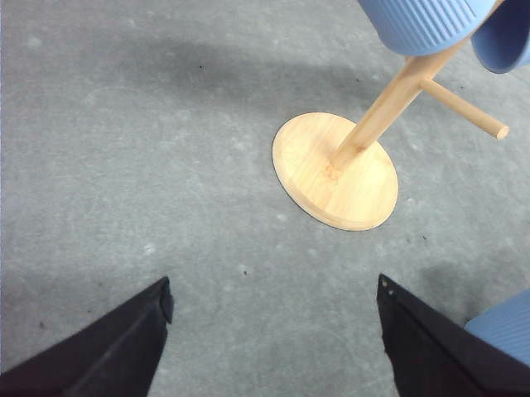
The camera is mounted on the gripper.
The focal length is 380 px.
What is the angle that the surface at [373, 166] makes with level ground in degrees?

3 degrees.

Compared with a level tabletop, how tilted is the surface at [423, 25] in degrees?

88 degrees.

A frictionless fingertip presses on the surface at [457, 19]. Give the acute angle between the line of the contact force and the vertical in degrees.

75 degrees.

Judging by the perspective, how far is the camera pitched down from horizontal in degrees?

52 degrees.

